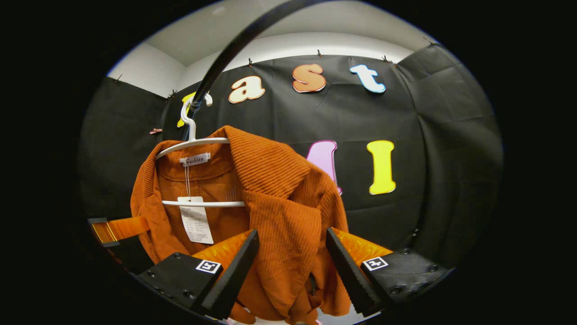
What's the depth to the white neck label located at (195, 159) (meters)? Leave out the unit.
0.177
What distance is the orange jacket located at (270, 203) from the camera at (meters)? Leave out the unit.
0.135
Give me the range from the camera to the surface at (343, 87). I need it in meters. Leave out the unit.
0.661
Is the surface at (295, 78) nearer the camera than the surface at (192, 109), or is it the reverse?
surface at (192, 109)
So is the surface at (300, 127) further from the camera than 0.3 metres, would you say? Reply YES or NO.
YES
Quick one: depth of the surface at (190, 248) (meters)? Leave out the unit.
0.163
In this image, which is closer: the surface at (267, 141) or the surface at (303, 239)?
surface at (303, 239)
Now find how far the surface at (267, 141) is from the orange jacket located at (270, 203). I need it in meters. Leave out the unit.
0.079
